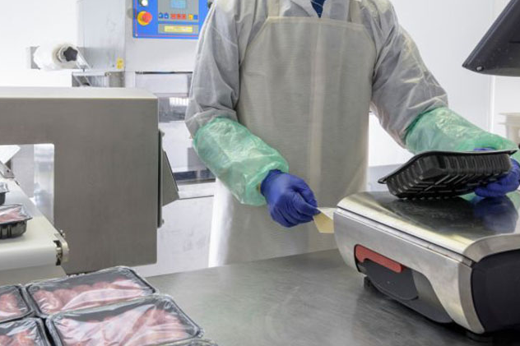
The Euclidean distance from the scale platform at pixel (x=484, y=260) to the black meat tray at pixel (x=447, y=173) measures 163 millimeters.
The camera's distance to the black meat tray at pixel (x=447, y=173) comes out to 1026 millimeters.
From the viewpoint of this photo, the scale platform at pixel (x=484, y=260) is 899 millimeters away.
